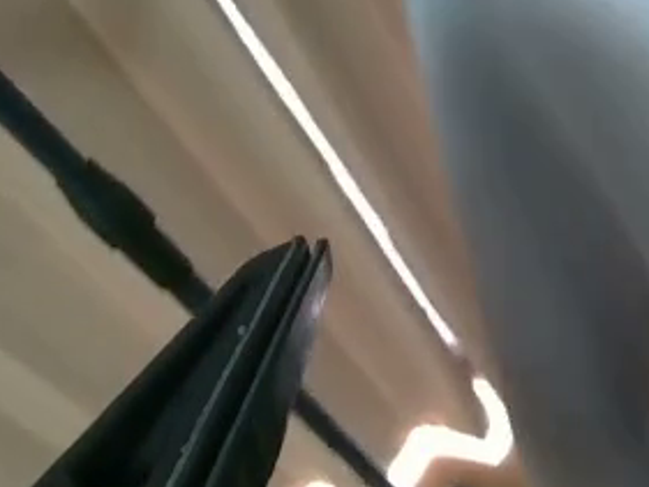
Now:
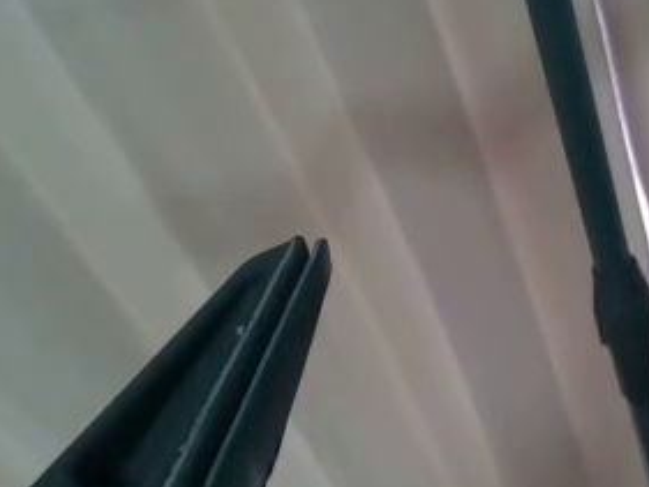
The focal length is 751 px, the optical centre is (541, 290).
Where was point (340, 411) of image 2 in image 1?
[34, 332]
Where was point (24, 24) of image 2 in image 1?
out of view
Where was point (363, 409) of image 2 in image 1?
[57, 327]
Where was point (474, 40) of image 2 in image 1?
out of view
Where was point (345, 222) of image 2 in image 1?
out of view
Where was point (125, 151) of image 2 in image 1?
out of view
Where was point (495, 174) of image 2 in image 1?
[93, 84]
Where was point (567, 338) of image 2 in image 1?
[244, 230]
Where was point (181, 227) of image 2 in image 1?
out of view
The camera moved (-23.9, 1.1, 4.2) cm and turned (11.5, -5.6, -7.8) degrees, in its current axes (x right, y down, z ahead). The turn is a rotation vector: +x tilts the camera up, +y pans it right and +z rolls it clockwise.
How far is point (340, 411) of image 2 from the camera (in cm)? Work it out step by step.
Match in image 1: (34, 332)
Lens distortion: too large to triangulate
Estimated depth ≈ 69.5 cm
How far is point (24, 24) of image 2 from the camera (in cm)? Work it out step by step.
Match in image 1: out of view, so can't triangulate
Estimated depth ≈ 46.9 cm
